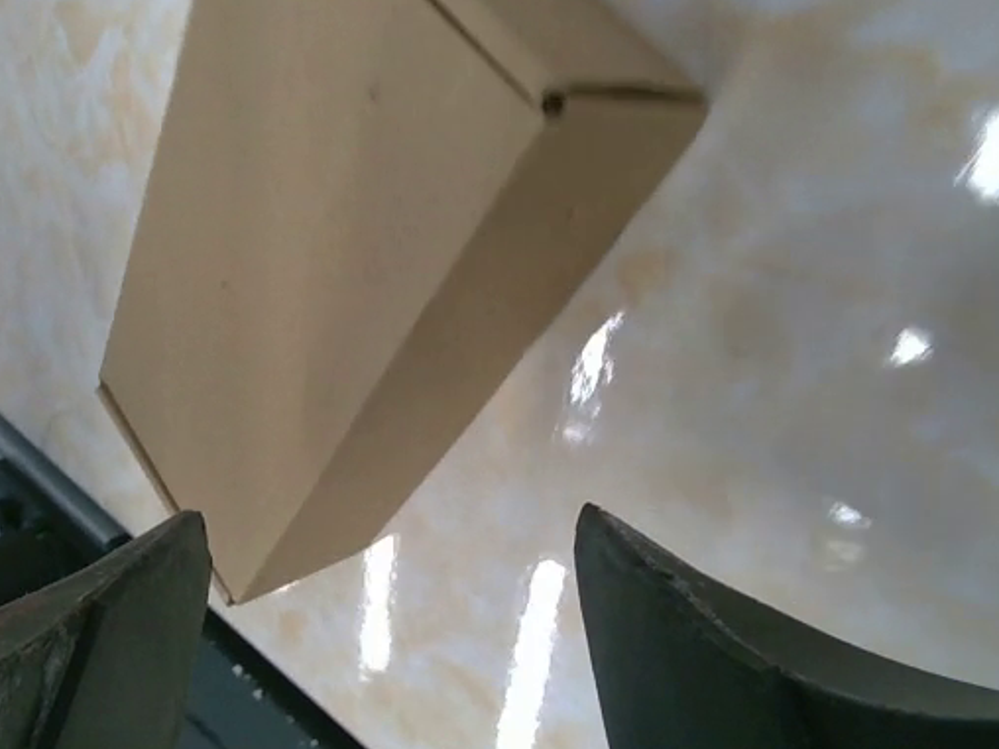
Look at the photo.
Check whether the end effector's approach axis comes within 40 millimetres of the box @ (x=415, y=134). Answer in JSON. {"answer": false}
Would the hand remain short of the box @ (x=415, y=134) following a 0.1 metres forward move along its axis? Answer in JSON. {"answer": false}
